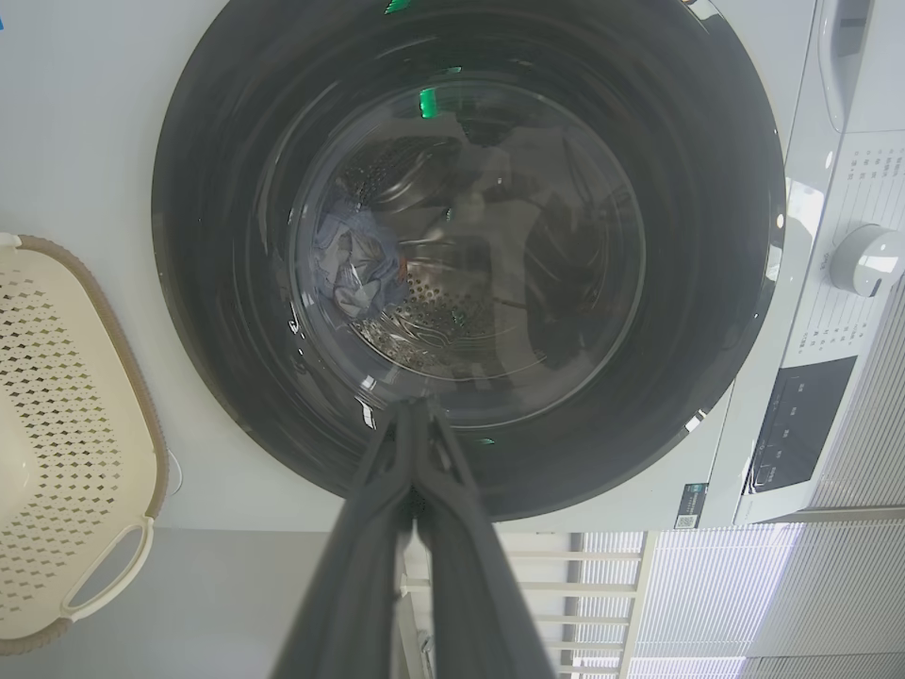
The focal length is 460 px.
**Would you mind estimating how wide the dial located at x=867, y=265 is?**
Approximately 51 millimeters.

